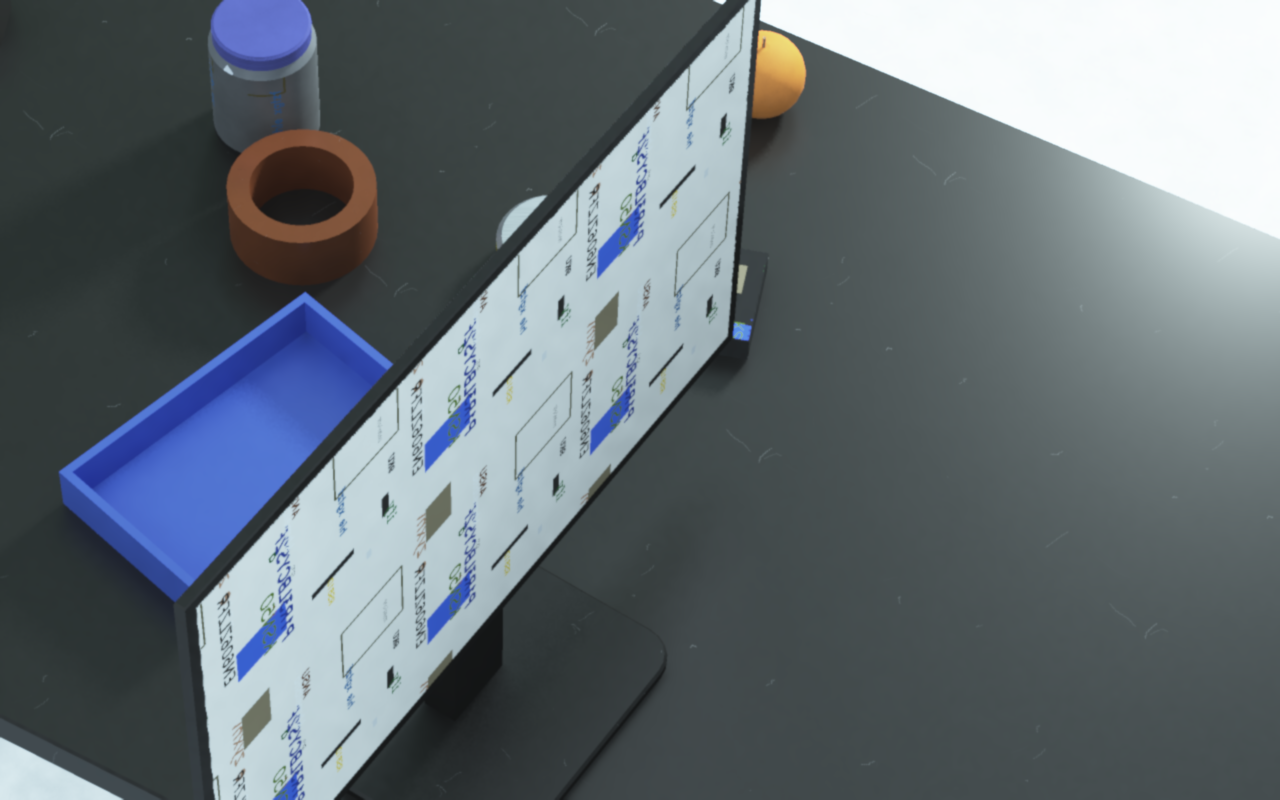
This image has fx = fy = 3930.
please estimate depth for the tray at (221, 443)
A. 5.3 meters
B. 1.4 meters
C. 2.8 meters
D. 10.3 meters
C. 2.8 meters
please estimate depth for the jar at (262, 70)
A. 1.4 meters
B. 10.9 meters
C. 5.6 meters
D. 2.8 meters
D. 2.8 meters
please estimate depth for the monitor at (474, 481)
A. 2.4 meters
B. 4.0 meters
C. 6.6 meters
A. 2.4 meters
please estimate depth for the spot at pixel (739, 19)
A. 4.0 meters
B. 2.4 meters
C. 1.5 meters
B. 2.4 meters
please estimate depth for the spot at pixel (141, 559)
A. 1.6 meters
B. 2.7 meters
B. 2.7 meters
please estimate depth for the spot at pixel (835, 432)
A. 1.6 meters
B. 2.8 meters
B. 2.8 meters
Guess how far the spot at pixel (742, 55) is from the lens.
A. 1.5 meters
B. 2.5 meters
B. 2.5 meters
